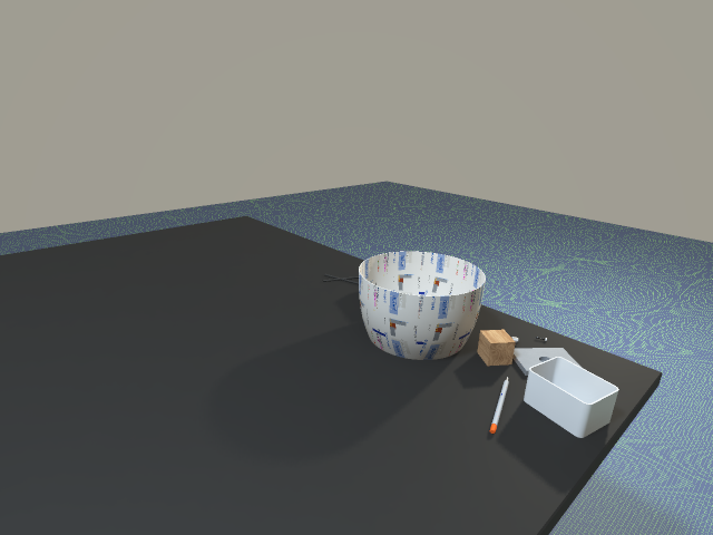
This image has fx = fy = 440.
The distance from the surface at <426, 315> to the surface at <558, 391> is 0.226 m.
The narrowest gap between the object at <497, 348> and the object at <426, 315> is 0.014 m.
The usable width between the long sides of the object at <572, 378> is 0.074 m.
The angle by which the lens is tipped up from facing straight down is 70 deg.
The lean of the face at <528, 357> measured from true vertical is 90 deg.
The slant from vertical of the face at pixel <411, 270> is 4 deg.
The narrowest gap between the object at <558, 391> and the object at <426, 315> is 0.134 m.
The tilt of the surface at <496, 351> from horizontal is 90 deg.
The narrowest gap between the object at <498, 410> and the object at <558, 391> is 0.027 m.
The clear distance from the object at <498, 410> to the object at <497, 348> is 0.041 m.
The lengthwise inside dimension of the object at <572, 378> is 0.098 m.
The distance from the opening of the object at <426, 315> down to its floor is 0.133 m.
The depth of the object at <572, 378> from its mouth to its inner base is 0.055 m.
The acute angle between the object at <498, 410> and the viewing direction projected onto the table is 25 deg.
